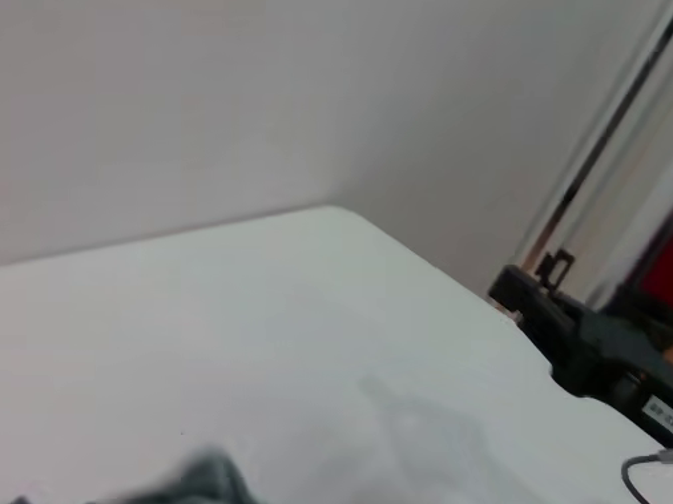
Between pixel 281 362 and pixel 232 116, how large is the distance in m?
0.167

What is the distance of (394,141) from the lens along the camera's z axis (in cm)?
71.4

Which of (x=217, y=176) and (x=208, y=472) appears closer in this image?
(x=208, y=472)

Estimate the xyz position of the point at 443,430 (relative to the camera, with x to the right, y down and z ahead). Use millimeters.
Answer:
(65, 108, 491)

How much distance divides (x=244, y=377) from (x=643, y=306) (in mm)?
1791

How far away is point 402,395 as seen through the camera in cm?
50.7

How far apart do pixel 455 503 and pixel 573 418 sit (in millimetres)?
161

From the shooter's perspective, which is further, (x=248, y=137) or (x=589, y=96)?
(x=589, y=96)

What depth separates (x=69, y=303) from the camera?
46.8 cm

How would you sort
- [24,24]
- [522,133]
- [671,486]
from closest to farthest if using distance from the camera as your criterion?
[24,24] → [671,486] → [522,133]

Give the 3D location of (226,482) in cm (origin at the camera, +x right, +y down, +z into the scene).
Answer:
(-5.2, 11.0, 38.9)

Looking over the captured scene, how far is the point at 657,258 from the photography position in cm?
203.4

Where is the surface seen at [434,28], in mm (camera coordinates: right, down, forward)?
(78, -180, 651)

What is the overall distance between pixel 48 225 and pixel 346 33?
0.241 meters

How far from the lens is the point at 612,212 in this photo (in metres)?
1.563

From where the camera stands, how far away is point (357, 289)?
0.612 meters

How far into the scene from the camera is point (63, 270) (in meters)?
0.491

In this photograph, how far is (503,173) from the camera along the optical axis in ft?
3.165

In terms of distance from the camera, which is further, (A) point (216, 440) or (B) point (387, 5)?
(B) point (387, 5)

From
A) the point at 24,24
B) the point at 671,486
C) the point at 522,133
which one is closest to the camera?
the point at 24,24

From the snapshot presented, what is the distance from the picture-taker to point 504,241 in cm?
112.0

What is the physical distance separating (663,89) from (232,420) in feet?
4.218

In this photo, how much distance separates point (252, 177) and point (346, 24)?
5.03 inches
